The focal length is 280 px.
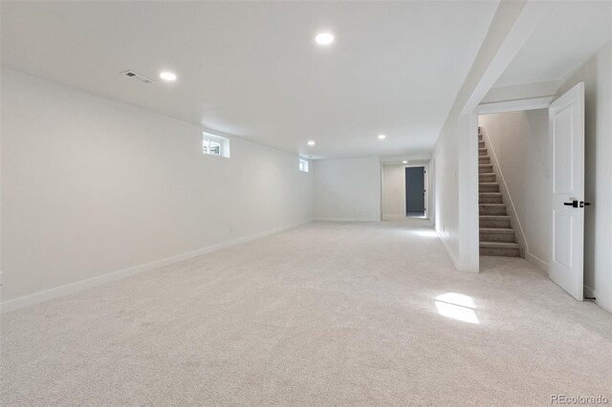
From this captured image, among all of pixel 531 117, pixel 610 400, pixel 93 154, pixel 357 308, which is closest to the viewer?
pixel 610 400

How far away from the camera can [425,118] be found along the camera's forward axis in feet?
15.8

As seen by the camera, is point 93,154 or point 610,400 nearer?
point 610,400

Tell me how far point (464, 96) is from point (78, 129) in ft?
14.5

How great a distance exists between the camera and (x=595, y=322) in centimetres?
219

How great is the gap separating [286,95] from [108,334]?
3.04 metres

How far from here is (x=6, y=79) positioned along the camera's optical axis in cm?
264

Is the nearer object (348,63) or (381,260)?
(348,63)

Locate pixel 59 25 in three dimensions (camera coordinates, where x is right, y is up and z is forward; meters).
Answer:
(-1.78, 1.29, 2.02)

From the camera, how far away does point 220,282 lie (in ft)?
11.0

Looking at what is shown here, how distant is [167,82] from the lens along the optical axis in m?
3.10

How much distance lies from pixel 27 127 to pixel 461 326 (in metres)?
4.36

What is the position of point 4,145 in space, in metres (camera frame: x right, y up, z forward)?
(-2.83, 0.54, 2.63)

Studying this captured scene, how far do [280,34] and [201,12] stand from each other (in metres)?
0.58

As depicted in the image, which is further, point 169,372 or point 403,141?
point 403,141

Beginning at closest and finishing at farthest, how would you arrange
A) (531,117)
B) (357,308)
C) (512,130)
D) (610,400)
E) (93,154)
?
(610,400) → (357,308) → (93,154) → (531,117) → (512,130)

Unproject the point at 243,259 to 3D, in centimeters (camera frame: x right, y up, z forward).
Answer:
(-101, -91, 454)

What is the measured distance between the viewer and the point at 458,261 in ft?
12.2

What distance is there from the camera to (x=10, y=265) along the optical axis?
2.66 meters

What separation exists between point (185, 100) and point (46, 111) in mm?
1409

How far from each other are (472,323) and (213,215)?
4448mm

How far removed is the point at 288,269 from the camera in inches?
152

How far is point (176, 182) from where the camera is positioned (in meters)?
4.54
